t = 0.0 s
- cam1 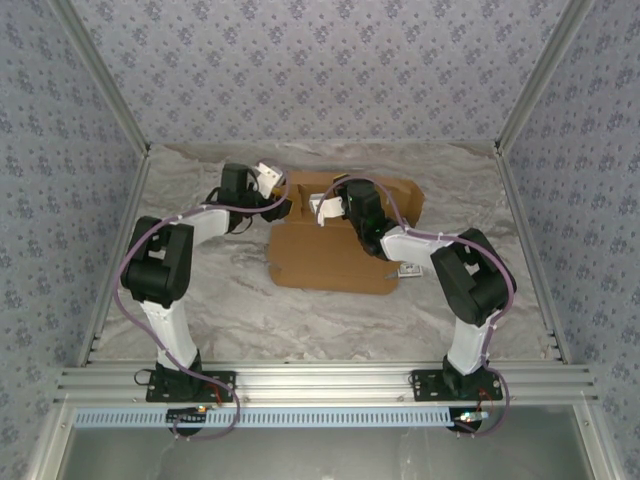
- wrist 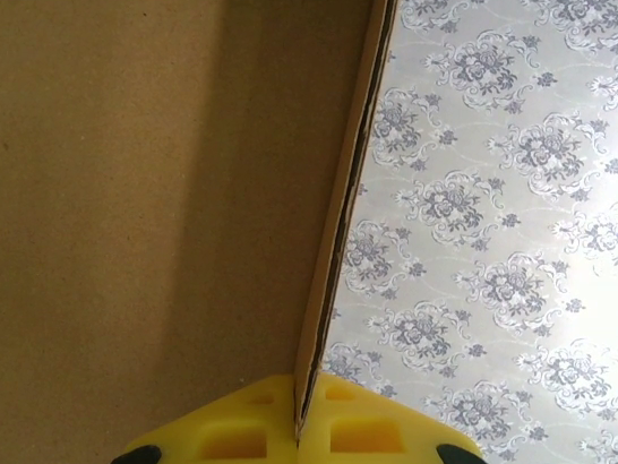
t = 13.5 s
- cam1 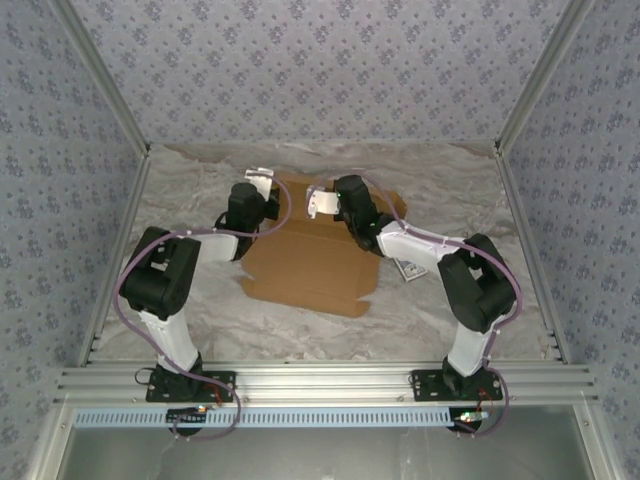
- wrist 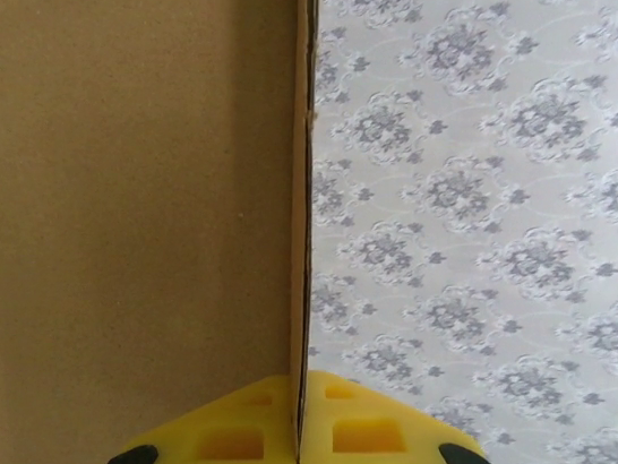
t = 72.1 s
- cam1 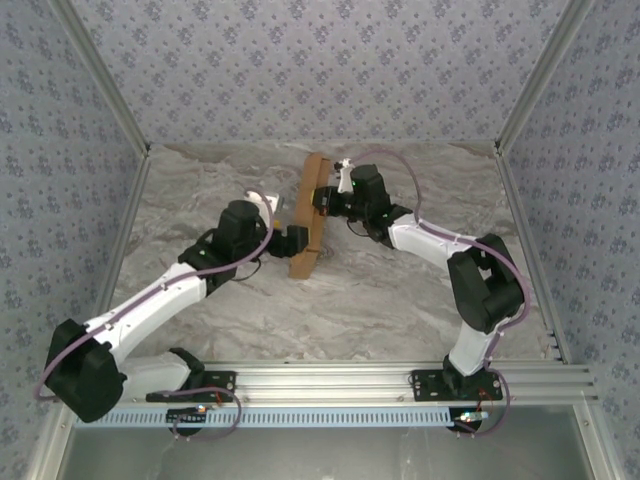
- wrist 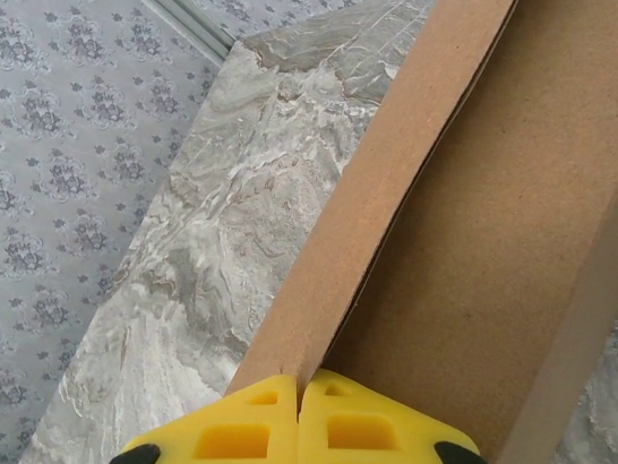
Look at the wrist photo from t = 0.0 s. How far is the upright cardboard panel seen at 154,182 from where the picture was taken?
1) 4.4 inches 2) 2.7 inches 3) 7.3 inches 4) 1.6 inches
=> 1
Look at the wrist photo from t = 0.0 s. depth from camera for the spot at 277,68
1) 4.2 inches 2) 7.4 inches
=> 1
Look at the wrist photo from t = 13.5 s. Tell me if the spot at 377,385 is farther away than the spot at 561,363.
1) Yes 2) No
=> 1
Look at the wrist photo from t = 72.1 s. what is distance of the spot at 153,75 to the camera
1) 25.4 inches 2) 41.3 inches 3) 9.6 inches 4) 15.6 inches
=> 1
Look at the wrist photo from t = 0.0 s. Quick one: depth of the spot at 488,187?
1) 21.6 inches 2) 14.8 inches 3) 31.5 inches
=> 2
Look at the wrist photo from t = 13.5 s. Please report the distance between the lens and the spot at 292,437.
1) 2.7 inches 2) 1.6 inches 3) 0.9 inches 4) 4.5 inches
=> 1
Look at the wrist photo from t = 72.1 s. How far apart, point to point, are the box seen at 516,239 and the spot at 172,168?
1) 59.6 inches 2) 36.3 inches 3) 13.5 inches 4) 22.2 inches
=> 4
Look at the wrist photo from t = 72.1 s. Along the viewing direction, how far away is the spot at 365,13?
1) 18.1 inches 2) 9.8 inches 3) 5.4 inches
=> 1
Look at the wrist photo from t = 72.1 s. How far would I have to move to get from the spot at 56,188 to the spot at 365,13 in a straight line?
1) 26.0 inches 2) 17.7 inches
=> 2
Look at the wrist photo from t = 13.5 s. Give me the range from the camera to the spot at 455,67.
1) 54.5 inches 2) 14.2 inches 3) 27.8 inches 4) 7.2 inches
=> 2
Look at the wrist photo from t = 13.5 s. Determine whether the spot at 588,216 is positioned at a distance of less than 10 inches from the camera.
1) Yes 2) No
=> 2
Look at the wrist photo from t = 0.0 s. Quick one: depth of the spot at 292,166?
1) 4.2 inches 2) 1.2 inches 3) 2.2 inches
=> 1
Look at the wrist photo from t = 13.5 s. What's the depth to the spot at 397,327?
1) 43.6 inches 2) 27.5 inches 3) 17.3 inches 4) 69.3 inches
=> 3
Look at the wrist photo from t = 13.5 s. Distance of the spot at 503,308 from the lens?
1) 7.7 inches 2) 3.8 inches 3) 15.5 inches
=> 3
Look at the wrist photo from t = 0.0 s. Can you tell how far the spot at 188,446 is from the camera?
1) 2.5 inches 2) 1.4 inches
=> 1
